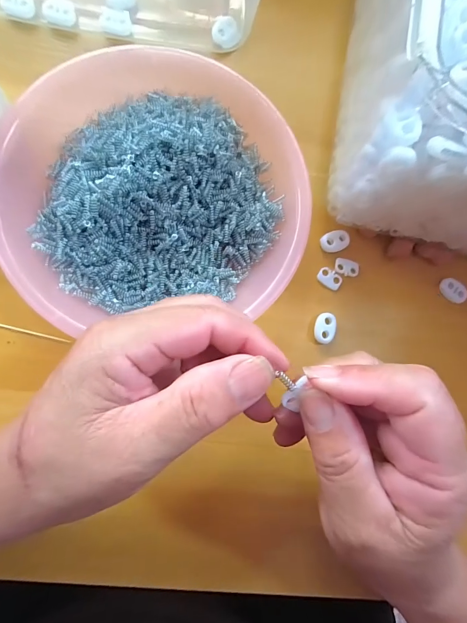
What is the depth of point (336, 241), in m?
0.242
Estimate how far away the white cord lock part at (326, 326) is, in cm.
23.7
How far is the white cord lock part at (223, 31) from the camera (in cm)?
25.2
